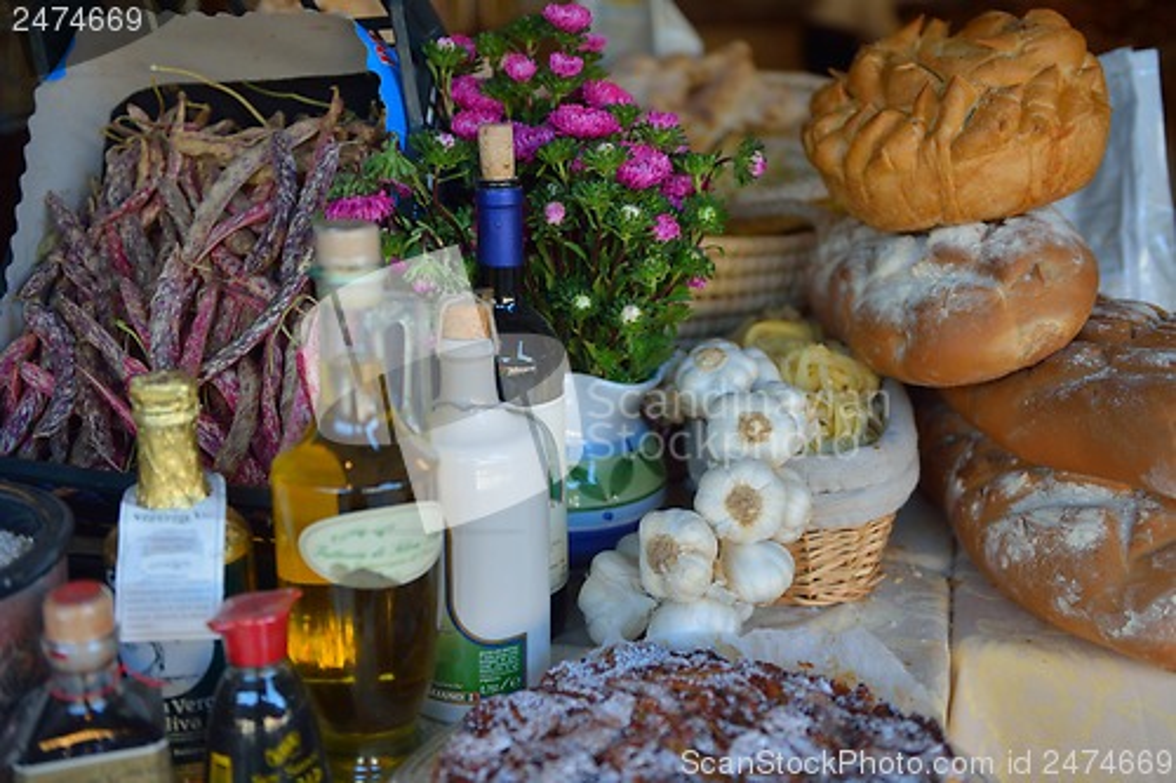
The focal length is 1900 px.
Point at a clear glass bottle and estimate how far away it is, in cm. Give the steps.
Position in the image: (356, 544)
Opposite edges: (342, 224), (370, 779)
Size in pixels = sqrt((370 - 342)^2 + (779 - 224)^2) = 556 px
Actual size ≈ 30.8 cm
Depth = focal length * actual size / size in pixels = 1900 * 30.8 / 556 = 105.3 cm
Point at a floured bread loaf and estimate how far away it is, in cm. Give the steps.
Position in the image: (687, 727)
Opposite edges: (462, 727), (941, 732)
Size in pixels = sqrt((941 - 462)^2 + (732 - 727)^2) = 479 px
Actual size ≈ 26.1 cm
Depth = focal length * actual size / size in pixels = 1900 * 26.1 / 479 = 103.5 cm
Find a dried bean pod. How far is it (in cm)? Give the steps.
Position in the image: (241, 419)
Opposite edges: (229, 473), (252, 363)
Size in pixels = sqrt((252 - 229)^2 + (473 - 363)^2) = 112 px
Actual size ≈ 7.2 cm
Depth = focal length * actual size / size in pixels = 1900 * 7.2 / 112 = 122.1 cm
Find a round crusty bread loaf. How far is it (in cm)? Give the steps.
Position in the image: (960, 123)
Opposite edges: (810, 156), (1106, 90)
Size in pixels = sqrt((1106 - 810)^2 + (156 - 90)^2) = 303 px
Actual size ≈ 21.6 cm
Depth = focal length * actual size / size in pixels = 1900 * 21.6 / 303 = 135.4 cm
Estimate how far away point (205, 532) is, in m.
1.04
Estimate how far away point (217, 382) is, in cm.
122.3
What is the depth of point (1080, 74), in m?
1.36
